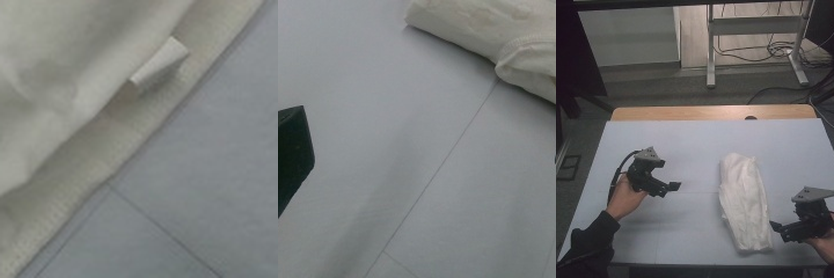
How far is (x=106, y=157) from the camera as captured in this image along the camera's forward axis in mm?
164

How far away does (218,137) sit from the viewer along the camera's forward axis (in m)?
0.170

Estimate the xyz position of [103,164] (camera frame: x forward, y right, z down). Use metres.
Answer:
(0.164, -0.011, 0.008)

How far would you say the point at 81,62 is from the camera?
14.7 cm

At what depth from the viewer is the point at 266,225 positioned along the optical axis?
0.161m

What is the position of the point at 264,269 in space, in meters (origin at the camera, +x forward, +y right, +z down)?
(0.157, 0.036, 0.037)

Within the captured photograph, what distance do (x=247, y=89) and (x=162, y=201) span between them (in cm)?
4.7

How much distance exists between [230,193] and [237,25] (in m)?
0.059

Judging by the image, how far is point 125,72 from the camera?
151 millimetres

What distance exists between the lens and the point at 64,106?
0.146 metres

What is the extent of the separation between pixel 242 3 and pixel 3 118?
0.310 feet

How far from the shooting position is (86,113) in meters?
0.146

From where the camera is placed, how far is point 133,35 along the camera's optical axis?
0.153m

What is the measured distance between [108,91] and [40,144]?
24 millimetres

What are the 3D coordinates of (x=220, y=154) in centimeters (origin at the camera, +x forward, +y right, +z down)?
(16.9, 2.5, 0.5)

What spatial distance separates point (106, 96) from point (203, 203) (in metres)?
0.045

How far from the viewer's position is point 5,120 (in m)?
0.142
